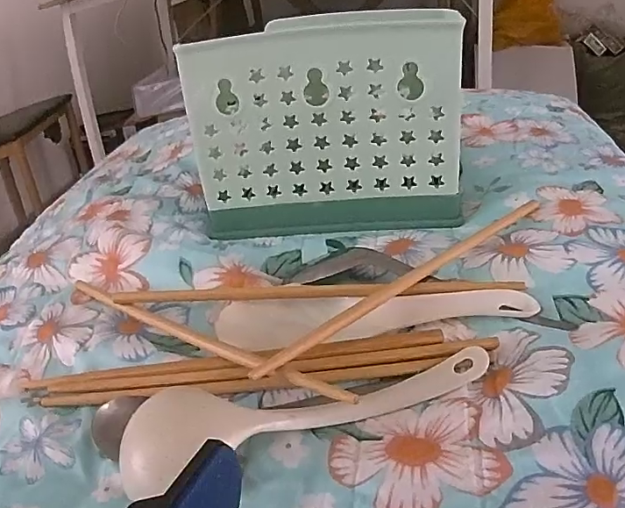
estimated 3D distance, the chopsticks located at (255, 372) to the holder located at (324, 125) (cm)	17.7
the ladle located at (170, 432) observed depth (cm)	20.8
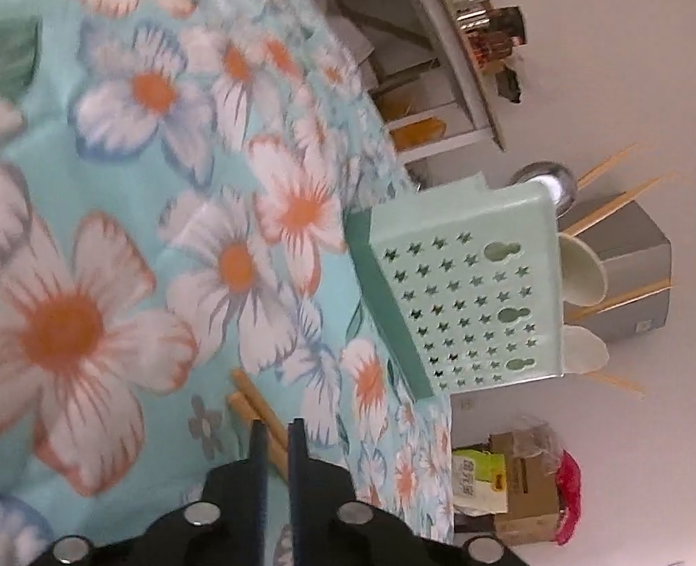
estimated 3D distance, point (266, 110) to the tablecloth located at (57, 202) (cm)	12.9
the mint-green perforated utensil basket located at (475, 298) observed depth (cm)	29.5
